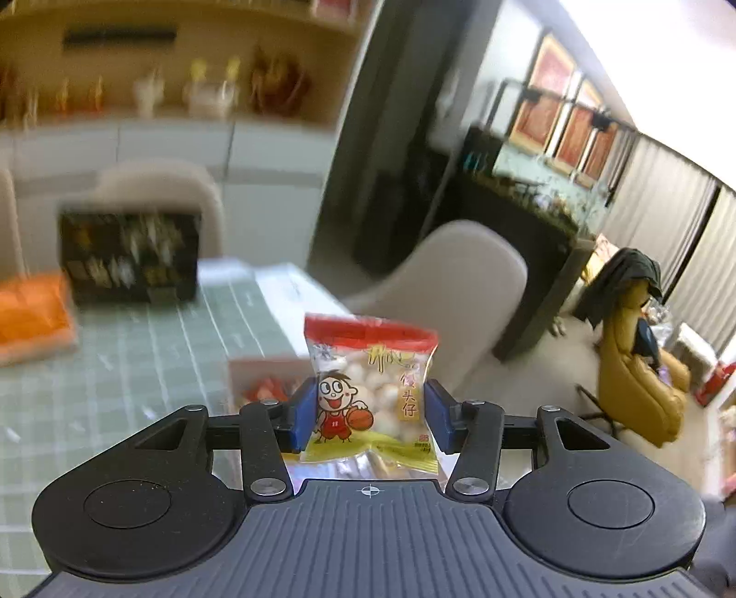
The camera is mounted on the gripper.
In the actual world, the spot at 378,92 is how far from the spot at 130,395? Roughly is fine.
3.0 m
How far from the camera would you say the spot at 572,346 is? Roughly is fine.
2.5 m
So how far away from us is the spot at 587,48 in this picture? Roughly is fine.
1.8 m
